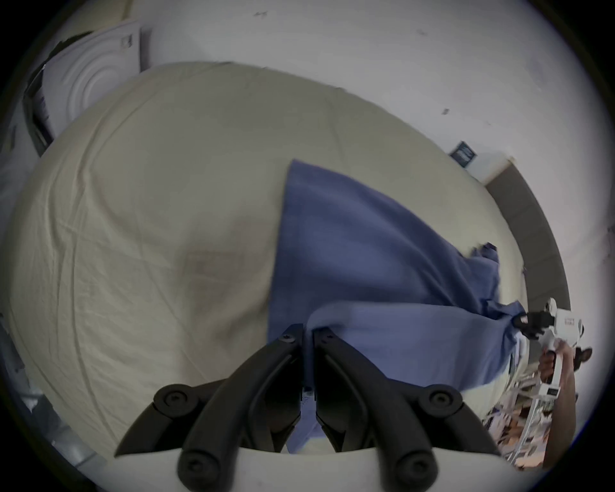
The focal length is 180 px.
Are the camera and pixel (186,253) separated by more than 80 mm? Yep
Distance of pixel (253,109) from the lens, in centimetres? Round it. 28 cm
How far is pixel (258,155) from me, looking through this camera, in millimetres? 229 mm
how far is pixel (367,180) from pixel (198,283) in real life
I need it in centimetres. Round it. 28 cm
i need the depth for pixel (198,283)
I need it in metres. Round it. 0.15 m
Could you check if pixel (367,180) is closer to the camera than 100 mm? Nope
